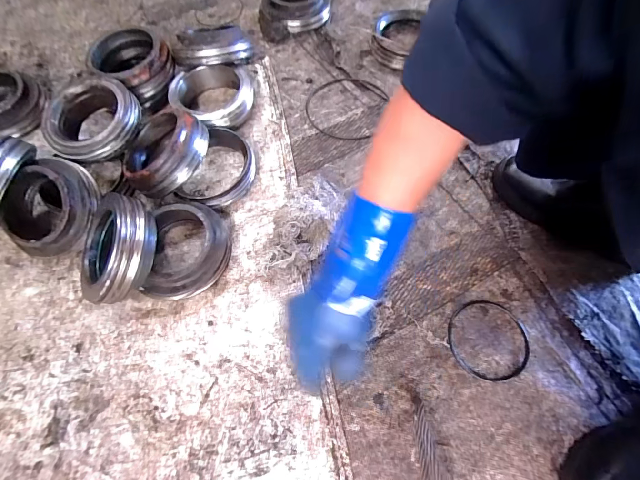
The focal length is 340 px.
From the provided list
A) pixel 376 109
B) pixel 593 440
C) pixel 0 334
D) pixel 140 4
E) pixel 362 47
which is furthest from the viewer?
pixel 140 4

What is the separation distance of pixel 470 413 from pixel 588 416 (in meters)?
0.15

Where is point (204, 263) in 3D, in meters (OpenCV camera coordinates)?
(-0.173, 0.034, 0.509)

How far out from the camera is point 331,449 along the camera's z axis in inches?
17.19

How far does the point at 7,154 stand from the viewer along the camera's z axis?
52.5 cm

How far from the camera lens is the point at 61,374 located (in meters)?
0.48

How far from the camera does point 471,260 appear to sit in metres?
0.54

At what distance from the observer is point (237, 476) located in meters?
0.42

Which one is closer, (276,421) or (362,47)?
(276,421)

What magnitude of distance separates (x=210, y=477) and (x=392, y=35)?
879mm

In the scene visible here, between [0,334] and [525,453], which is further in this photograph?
[0,334]

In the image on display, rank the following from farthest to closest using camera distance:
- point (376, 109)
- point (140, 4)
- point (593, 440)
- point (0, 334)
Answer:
point (140, 4), point (376, 109), point (0, 334), point (593, 440)

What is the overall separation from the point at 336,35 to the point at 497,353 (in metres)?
0.71

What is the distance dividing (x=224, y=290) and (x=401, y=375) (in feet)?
0.95

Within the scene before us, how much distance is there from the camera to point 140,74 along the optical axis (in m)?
0.62

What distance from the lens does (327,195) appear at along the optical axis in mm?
548

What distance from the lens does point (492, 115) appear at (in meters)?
0.26

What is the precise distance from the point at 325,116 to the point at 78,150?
429 millimetres

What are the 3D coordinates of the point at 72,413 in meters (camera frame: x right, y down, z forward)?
(-0.336, 0.235, 0.463)

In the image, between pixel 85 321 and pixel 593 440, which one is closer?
pixel 593 440

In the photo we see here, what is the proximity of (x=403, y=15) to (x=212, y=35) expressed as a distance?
16.12 inches

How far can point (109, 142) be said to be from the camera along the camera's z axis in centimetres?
56.4

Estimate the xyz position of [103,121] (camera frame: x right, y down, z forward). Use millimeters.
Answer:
(-430, -235, 677)
